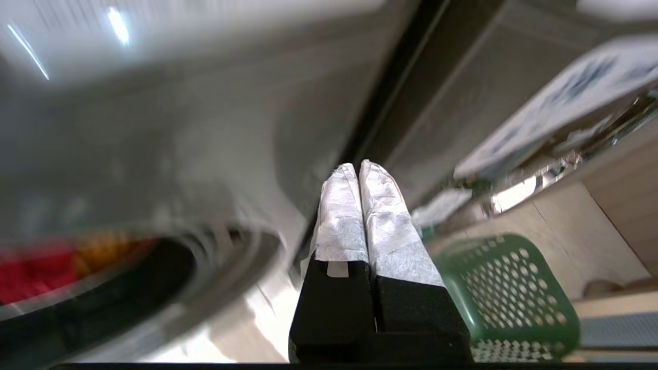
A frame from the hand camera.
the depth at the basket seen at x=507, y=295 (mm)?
Around 874 mm.
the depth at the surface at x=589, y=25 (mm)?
Around 173 mm.
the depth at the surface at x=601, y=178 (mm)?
Around 1259 mm.
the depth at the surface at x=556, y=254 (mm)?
Around 1160 mm.
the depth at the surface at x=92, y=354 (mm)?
Around 476 mm.
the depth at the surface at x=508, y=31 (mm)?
Around 162 mm.
